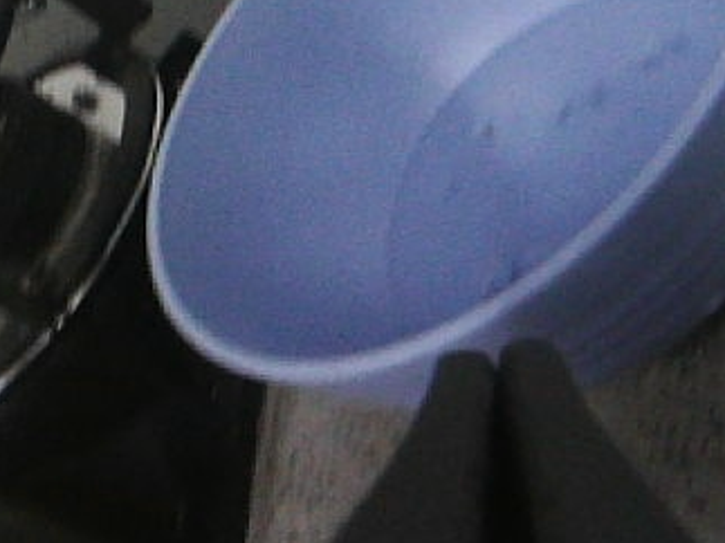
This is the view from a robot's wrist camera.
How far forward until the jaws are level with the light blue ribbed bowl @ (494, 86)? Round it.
0.16 m
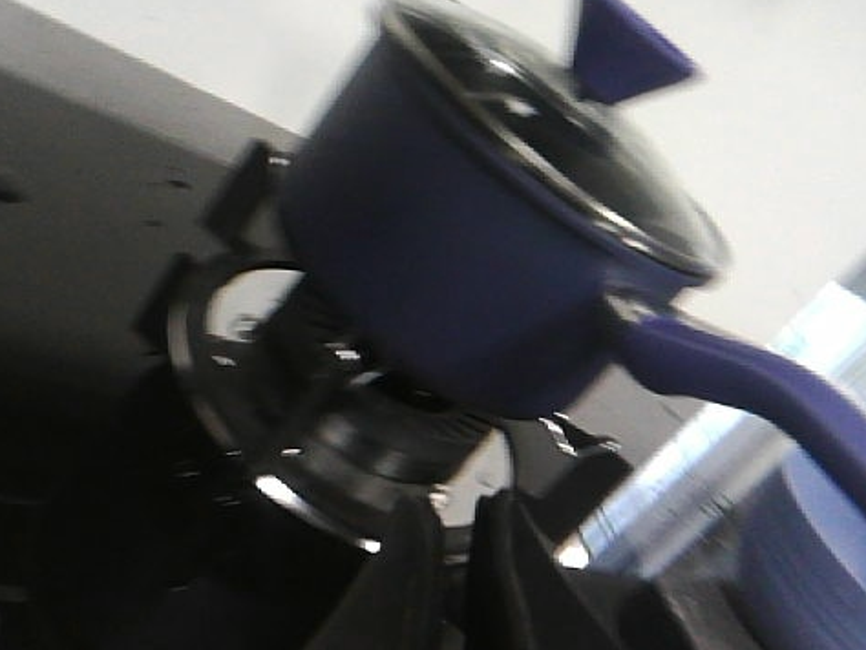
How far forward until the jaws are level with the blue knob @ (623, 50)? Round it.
0.24 m
